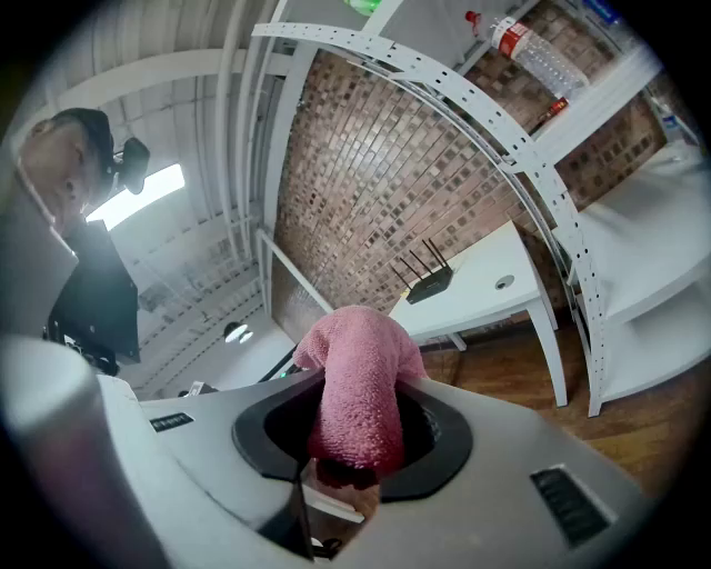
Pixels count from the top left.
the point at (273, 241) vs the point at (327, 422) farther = point at (273, 241)
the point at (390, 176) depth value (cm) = 94.1
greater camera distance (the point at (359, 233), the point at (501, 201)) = point at (359, 233)
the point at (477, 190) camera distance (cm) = 69.5
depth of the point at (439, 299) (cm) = 71.4
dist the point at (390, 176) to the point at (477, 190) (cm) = 51.8
